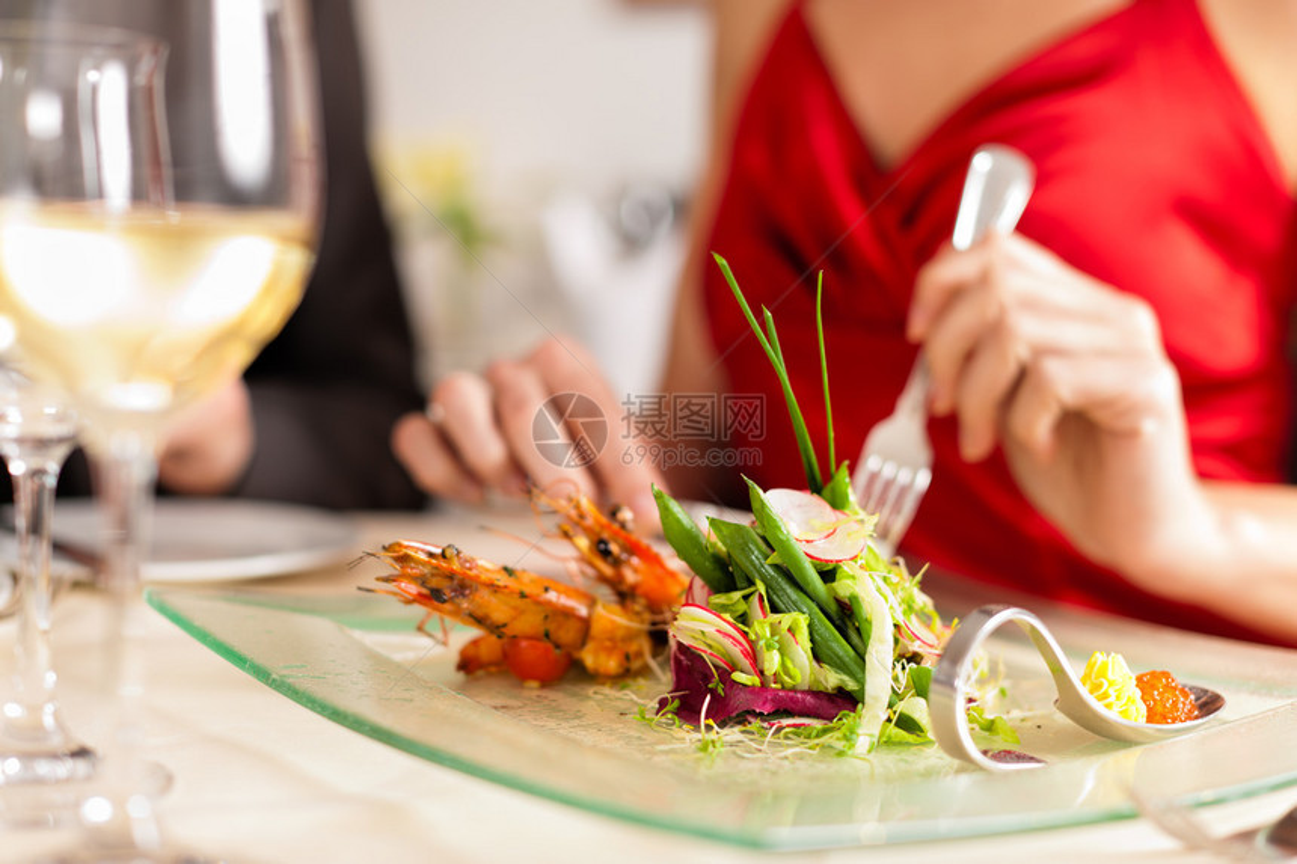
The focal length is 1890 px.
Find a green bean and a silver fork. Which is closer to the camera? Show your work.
Green bean: pixel (800, 564), depth ≈ 68.1 cm
Silver fork: pixel (908, 422), depth ≈ 90.0 cm
Comparison: 68.1 < 90.0
Closer to the camera: green bean
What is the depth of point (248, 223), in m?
0.588
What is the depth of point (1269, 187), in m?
1.297
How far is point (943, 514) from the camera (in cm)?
137.5
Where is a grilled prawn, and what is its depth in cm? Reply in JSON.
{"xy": [516, 609], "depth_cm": 72.5}
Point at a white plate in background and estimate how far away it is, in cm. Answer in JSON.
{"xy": [223, 537], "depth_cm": 104.7}
